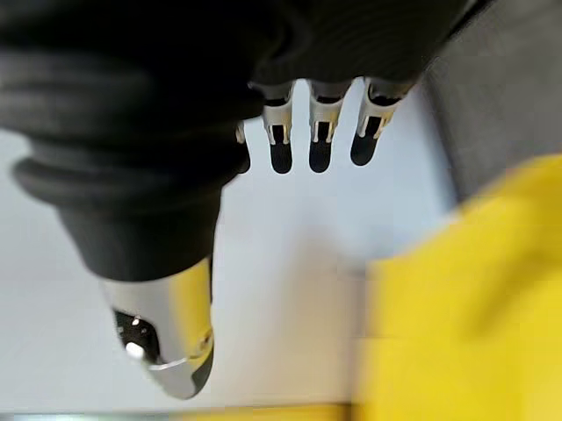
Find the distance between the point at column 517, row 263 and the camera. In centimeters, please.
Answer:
around 23 centimeters
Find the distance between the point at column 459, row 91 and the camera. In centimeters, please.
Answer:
around 75 centimeters
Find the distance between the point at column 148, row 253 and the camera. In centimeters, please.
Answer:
around 6 centimeters
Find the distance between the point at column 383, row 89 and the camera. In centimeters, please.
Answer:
around 10 centimeters
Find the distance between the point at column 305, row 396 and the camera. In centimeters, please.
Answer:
around 32 centimeters
